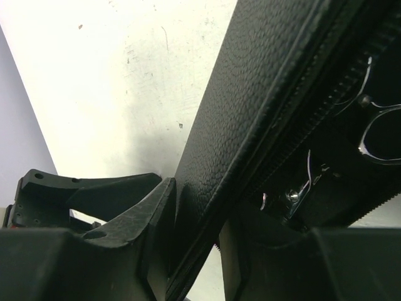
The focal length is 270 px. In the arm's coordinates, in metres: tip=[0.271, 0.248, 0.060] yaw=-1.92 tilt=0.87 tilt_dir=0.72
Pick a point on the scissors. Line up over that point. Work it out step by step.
Scissors: pixel (400, 133)
Where the gripper would land: (253, 151)
Offset right in the picture ≈ 0.074 m
Offset up in the picture ≈ 0.040 m
Picture right, in the arm's axes = (cos(yaw), sin(yaw)) = (cos(-1.92), sin(-1.92)) = (-0.342, -0.940)
Picture up, in the arm's axes = (-sin(yaw), cos(yaw)) = (0.940, -0.342)
Move = offset right × picture right + offset up × picture up = 0.074 × (-0.342, -0.940) + 0.040 × (0.940, -0.342) = (0.012, -0.083) m
New position = tip + move = (0.271, 0.248) + (0.012, -0.083) = (0.283, 0.165) m
Length of the move = √(0.012² + (-0.083)²) = 0.084 m
Lined up to begin with (within 0.02 m)? 0.084 ≥ 0.02, so no
